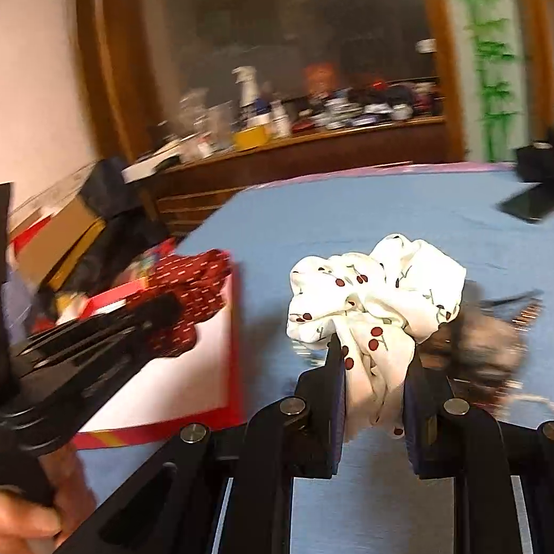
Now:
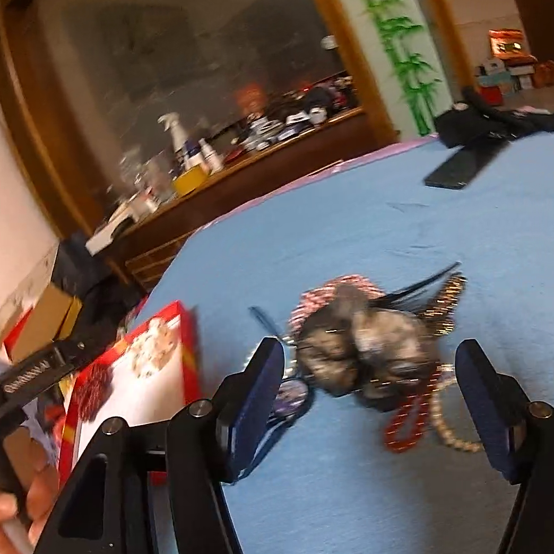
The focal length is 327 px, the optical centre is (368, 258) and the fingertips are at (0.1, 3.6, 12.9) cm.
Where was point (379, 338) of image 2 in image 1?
[482, 340]
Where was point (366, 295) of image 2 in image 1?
[477, 296]
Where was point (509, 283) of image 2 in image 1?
out of view
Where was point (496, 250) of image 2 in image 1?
out of view
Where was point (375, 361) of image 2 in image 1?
[470, 361]
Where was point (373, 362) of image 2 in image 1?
[468, 362]
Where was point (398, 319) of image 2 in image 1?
[500, 326]
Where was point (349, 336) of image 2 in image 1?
[457, 331]
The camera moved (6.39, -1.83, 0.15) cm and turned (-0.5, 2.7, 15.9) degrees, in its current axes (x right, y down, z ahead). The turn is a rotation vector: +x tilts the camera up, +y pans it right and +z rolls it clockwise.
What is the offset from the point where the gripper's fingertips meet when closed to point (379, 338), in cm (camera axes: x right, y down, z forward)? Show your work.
In image 1: (482, 340)
Lens distortion: too large to triangulate
Estimated depth ≈ 18.5 cm
Right of the camera = (x - centre x) · depth / focal length = (379 - 368) · 18.5 / 327 = 0.6 cm
Down from the camera = (y - centre y) · depth / focal length = (338 - 258) · 18.5 / 327 = 4.5 cm
Offset = (right, down, depth) - fingertips = (0.6, 4.5, 18.5) - (0.1, 3.6, 12.9) = (0.5, 0.9, 5.6) cm
Is that point where the fingertips would close? no
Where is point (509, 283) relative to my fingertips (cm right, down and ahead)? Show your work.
In image 1: out of view, so can't triangulate
Estimated depth ≈ 26.9 cm
Right of the camera ≈ 12.5 cm
Down from the camera ≈ 2.2 cm
Offset = (right, down, depth) - fingertips = (12.5, 2.2, 26.9) - (0.1, 3.6, 12.9) = (12.4, -1.4, 14.0) cm
Is that point where the fingertips would close? no
